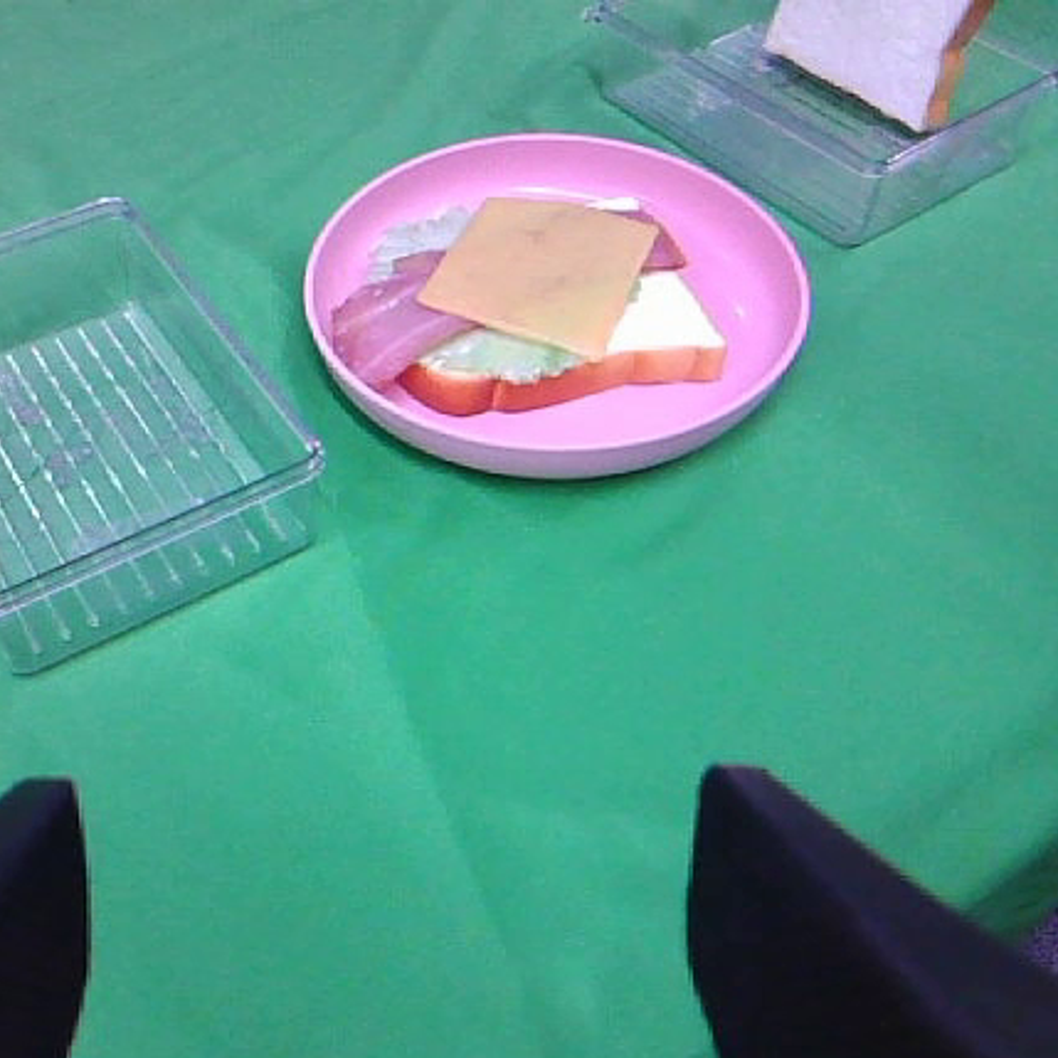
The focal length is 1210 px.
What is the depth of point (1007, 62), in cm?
59.5
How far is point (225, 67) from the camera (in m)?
0.696
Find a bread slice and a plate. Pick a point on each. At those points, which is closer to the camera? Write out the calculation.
Bread slice: pixel (893, 50), depth ≈ 61.5 cm
Plate: pixel (746, 272), depth ≈ 53.6 cm
Compare the depths: 53.6 < 61.5
Answer: plate
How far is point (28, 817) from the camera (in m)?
0.105
